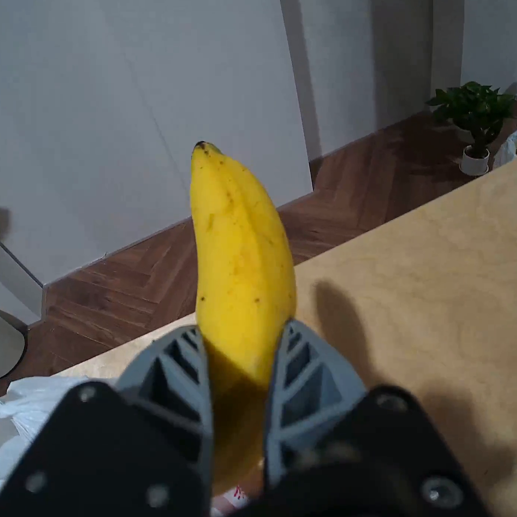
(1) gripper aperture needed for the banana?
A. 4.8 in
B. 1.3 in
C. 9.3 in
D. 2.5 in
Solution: B.
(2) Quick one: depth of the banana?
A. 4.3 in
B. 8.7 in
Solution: A.
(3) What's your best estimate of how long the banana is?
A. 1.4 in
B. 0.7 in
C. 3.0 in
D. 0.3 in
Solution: C.
